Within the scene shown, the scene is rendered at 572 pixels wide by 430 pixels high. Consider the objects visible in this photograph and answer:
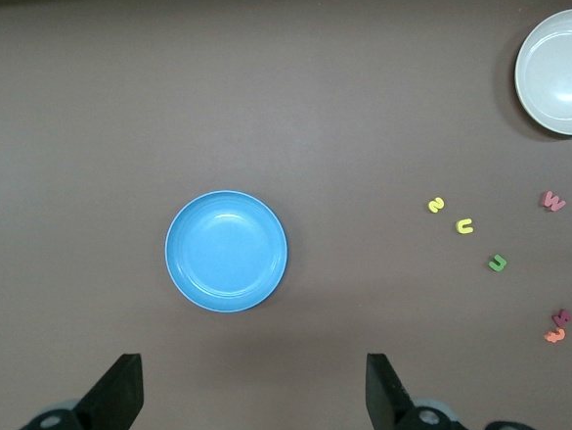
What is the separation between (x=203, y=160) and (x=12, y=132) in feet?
1.077

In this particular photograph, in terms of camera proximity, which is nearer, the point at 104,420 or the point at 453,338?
the point at 104,420

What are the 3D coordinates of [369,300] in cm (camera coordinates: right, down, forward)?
(14.0, 14.3, 63.9)

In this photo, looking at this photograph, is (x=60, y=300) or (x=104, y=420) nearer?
(x=104, y=420)

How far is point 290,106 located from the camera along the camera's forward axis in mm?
627

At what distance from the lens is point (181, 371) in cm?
64.2

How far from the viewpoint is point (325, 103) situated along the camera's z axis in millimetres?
627

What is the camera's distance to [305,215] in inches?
24.95

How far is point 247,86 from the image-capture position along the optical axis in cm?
62.6

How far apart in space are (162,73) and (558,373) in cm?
83.7

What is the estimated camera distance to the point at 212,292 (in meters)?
0.629

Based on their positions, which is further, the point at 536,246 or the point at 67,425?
the point at 536,246

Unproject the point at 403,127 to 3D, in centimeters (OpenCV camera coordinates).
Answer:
(19.4, -14.4, 62.9)

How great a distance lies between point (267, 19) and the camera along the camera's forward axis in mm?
622

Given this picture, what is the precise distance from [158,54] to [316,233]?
1.299 ft

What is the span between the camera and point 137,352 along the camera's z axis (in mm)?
641

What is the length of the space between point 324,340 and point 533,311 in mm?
357

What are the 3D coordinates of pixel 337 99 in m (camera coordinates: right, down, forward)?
(0.085, -0.190, 0.627)

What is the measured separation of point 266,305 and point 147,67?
1.456 feet

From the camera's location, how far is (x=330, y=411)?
2.118ft

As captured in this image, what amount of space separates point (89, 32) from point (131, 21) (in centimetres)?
7.3
